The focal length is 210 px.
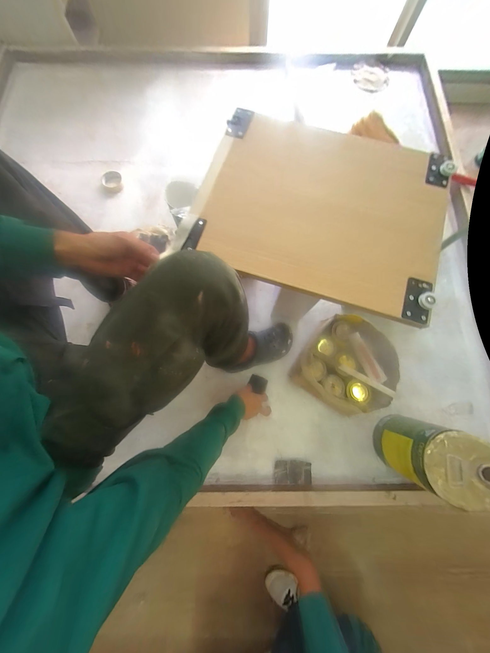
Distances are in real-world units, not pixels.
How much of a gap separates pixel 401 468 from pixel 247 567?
806 mm

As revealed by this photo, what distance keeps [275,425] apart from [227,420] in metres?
0.264

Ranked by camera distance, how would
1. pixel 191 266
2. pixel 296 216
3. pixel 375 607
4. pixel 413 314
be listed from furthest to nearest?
1. pixel 375 607
2. pixel 296 216
3. pixel 413 314
4. pixel 191 266

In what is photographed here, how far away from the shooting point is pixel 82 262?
34.0 cm

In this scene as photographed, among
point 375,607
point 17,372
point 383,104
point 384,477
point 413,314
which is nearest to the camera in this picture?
point 17,372

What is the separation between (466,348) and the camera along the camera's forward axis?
2.452 ft

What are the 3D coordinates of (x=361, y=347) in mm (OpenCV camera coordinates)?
(351, 63, 634)

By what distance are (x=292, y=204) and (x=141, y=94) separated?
3.396 feet

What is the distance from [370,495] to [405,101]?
1.718 meters

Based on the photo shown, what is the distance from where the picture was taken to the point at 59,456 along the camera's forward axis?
27.9 centimetres

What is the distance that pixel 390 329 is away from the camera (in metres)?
0.760

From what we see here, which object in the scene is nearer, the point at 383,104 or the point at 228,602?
the point at 228,602

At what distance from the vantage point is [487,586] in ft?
2.989

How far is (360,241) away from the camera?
0.431 m

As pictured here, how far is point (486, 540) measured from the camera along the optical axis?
2.840 ft

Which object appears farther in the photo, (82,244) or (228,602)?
(228,602)

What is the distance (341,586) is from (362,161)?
4.919ft

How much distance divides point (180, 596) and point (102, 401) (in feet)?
3.821

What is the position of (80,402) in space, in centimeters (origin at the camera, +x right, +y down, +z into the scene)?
(-20.4, 9.4, 26.2)

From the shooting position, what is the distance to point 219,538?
35.00 inches

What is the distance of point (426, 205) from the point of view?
1.482 ft

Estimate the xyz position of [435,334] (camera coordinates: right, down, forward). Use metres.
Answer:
(0.691, 0.029, 0.766)

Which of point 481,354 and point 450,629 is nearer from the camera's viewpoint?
point 481,354
